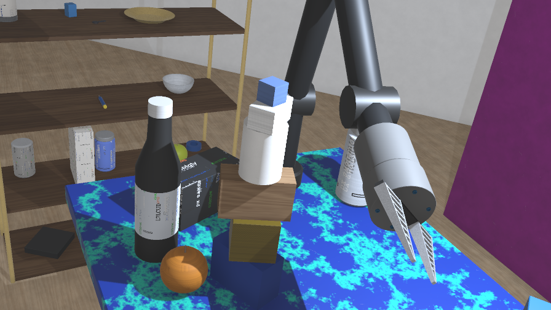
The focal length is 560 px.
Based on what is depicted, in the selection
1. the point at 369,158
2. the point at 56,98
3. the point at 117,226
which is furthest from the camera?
the point at 56,98

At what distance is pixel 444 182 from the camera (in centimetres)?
282.7

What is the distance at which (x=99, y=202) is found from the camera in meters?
0.889

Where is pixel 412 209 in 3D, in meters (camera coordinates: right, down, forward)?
(0.145, 0.058, 0.598)

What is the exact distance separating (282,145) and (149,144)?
0.181 m

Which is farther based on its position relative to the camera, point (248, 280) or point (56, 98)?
point (56, 98)

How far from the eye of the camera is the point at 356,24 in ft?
2.325

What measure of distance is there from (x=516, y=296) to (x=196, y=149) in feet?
4.382

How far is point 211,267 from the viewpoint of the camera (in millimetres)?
762

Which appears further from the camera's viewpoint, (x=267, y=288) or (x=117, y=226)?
(x=117, y=226)

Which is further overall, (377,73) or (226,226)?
(226,226)

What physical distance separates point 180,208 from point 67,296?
3.943ft

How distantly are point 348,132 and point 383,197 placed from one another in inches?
15.25

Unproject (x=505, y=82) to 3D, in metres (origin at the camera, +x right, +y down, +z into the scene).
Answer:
(0.883, -0.279, 2.163)

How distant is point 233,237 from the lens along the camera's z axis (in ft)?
2.250

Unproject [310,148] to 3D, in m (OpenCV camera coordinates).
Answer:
(0.183, -0.034, 2.967)

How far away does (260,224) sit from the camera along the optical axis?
680 mm

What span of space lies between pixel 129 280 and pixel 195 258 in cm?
10.1

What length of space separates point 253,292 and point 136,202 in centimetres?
19.5

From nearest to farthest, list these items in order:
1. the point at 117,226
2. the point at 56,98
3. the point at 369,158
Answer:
the point at 369,158
the point at 117,226
the point at 56,98

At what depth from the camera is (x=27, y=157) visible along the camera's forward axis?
6.113 feet

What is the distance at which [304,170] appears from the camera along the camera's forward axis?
105.9 centimetres

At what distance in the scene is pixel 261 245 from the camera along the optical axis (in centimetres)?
69.4
